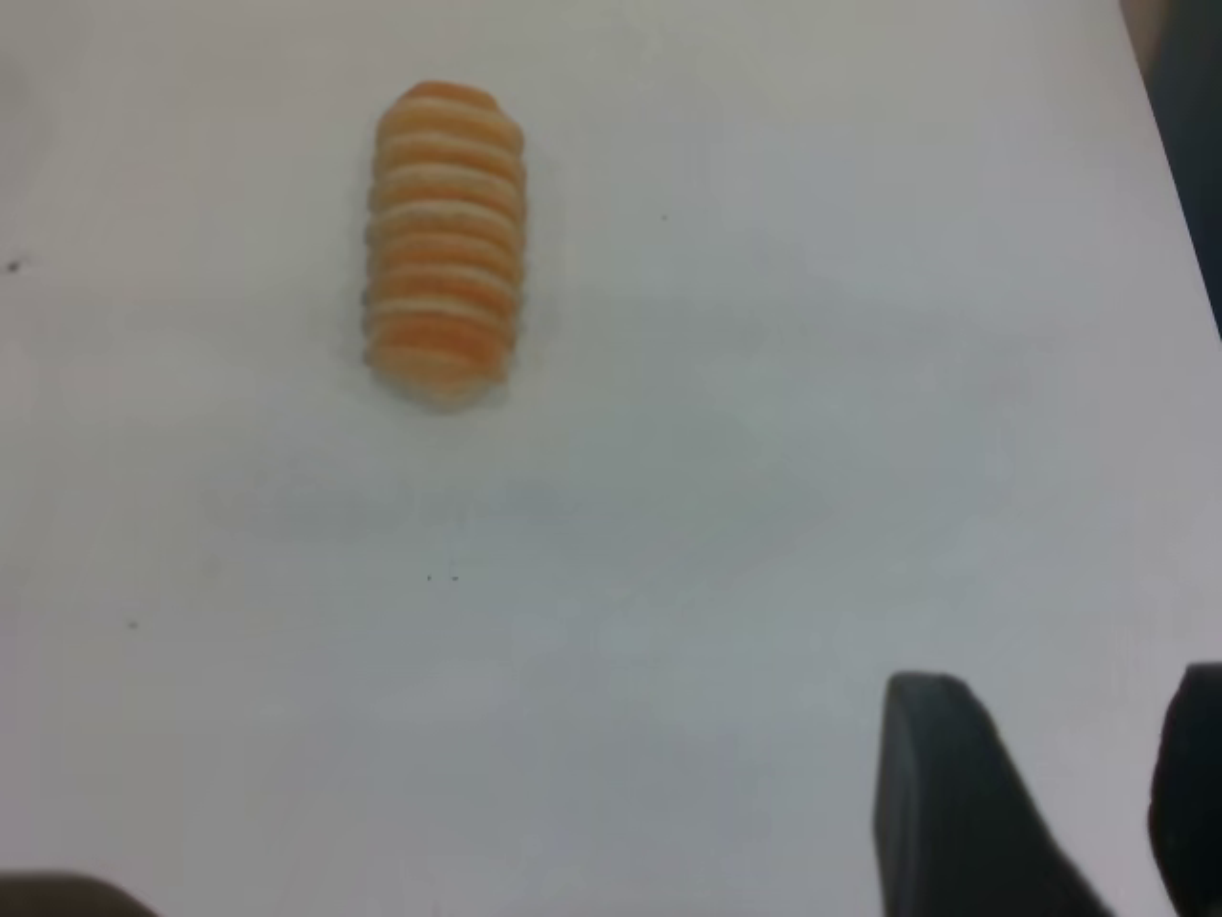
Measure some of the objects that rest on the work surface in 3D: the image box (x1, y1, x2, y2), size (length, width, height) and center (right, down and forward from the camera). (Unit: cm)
orange ridged bread roll: [365, 82, 525, 407], [14.3, 6.2, 4.2], [-6.7, -8.8, 48.2] cm

